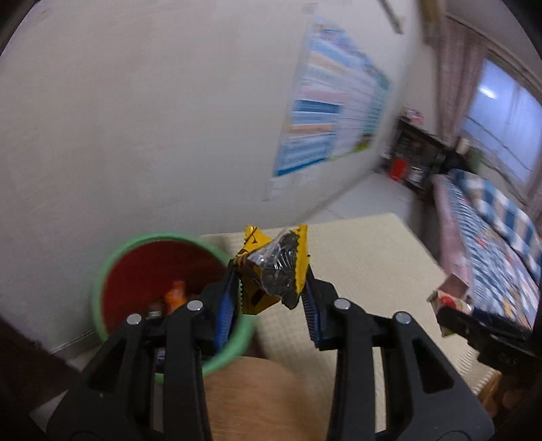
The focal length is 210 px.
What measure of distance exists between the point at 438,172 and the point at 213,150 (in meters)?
2.449

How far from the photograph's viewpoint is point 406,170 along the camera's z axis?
2141 mm

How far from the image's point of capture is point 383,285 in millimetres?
384

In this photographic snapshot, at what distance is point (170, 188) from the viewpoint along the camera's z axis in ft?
1.458

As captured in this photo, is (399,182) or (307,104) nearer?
(307,104)

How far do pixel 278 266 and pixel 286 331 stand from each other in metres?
0.248

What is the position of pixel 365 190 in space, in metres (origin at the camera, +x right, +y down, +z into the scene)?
(0.884, -0.223, 1.783)

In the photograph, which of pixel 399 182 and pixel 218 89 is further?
pixel 399 182

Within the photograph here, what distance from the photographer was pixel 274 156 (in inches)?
26.58

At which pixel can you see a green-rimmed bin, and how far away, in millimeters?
(111,271), 263 millimeters

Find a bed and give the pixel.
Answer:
[501,237]

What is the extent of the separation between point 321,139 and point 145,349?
917 millimetres

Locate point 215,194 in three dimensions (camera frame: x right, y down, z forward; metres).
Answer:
(-0.151, -0.056, 0.574)

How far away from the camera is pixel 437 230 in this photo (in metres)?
1.187

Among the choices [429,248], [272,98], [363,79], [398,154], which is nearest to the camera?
[272,98]

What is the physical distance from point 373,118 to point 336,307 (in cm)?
152.3

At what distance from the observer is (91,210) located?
30.7 cm

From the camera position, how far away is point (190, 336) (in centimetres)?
5.8

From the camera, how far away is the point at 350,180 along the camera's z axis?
1.582m
